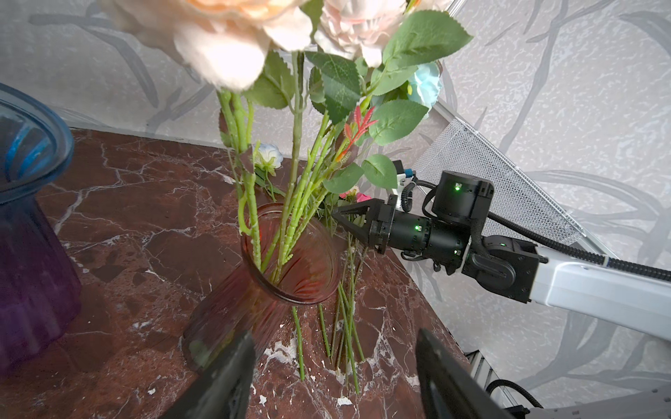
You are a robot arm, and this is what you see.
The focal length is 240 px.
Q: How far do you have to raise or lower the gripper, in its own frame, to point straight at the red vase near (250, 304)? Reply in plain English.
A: The gripper should go 0.086 m down.
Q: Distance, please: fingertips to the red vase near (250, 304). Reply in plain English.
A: I'd put it at 0.151 m.
